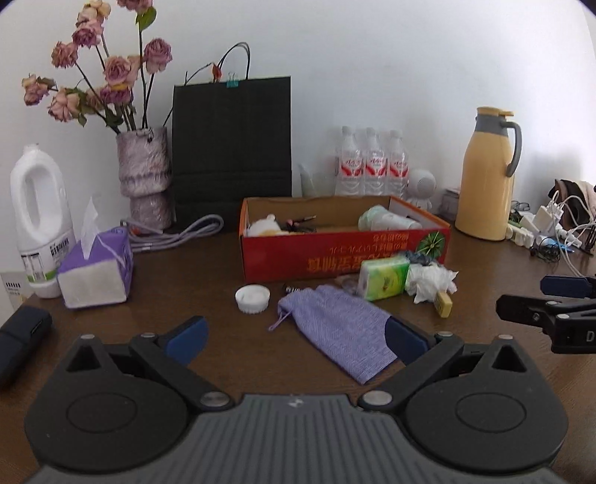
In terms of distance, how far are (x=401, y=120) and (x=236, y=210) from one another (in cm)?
48.1

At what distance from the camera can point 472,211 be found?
549 millimetres

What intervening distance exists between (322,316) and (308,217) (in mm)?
312

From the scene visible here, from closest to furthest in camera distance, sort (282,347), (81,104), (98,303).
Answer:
1. (282,347)
2. (98,303)
3. (81,104)

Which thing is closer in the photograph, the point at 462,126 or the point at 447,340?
the point at 447,340

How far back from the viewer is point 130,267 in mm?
381

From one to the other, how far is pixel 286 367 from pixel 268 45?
0.67 m

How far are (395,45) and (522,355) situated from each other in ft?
2.55

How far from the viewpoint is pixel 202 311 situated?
0.32m

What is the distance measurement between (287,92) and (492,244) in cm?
54.9

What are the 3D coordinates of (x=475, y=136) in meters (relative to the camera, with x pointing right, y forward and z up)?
(0.420, 0.514, 0.266)

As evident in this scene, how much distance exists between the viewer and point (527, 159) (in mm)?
706

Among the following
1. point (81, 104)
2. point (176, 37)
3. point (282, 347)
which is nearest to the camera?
point (282, 347)

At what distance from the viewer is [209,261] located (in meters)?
0.45

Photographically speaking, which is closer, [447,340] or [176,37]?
[447,340]

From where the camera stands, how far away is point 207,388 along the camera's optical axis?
0.06 meters

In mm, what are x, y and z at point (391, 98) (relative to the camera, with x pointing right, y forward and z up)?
(246, 614, 389)

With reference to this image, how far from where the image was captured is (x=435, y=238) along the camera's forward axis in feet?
1.30

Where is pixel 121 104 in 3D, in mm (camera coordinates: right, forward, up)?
(-351, 423, 291)

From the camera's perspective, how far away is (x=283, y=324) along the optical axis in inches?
11.80

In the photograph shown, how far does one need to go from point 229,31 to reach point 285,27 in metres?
0.14

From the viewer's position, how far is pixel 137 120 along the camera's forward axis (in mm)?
546

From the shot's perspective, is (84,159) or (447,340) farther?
(84,159)
